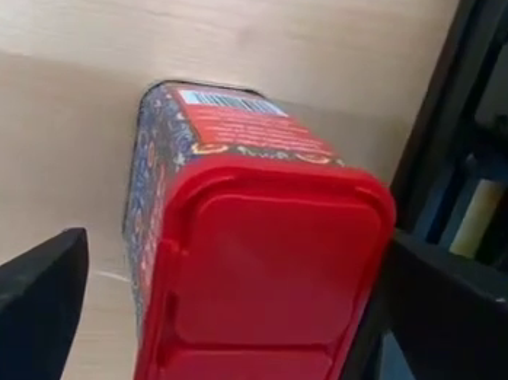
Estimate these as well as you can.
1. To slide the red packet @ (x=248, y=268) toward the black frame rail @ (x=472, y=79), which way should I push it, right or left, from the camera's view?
right
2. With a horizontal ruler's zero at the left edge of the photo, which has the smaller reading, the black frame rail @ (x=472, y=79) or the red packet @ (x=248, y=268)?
the red packet
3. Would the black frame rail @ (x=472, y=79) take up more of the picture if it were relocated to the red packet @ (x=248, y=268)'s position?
yes
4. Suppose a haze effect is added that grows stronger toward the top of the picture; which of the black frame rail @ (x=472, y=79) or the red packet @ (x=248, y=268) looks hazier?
the black frame rail
